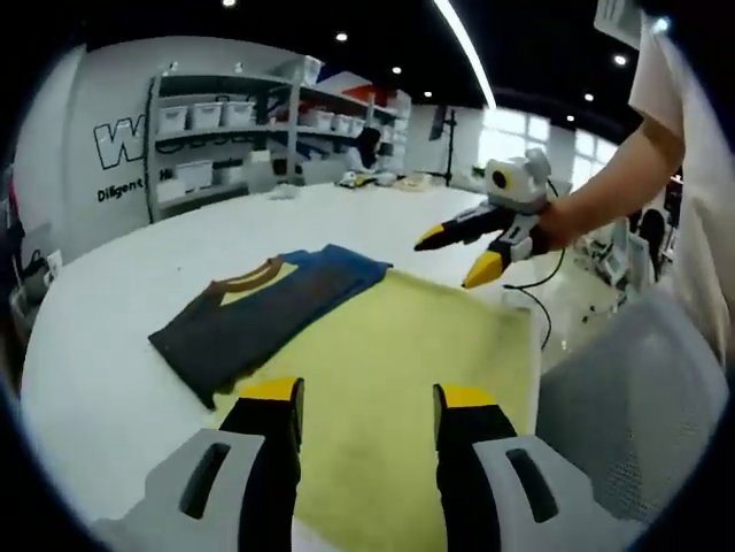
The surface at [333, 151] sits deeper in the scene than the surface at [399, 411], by three hundred forty-four centimetres.
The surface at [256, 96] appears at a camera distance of two hundred thirteen centimetres.
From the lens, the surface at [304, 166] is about one hundred thirty-nine centimetres away.
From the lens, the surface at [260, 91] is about two hundred two centimetres away.
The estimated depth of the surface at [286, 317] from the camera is twenty-eight centimetres.
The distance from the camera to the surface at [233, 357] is twenty-one centimetres.
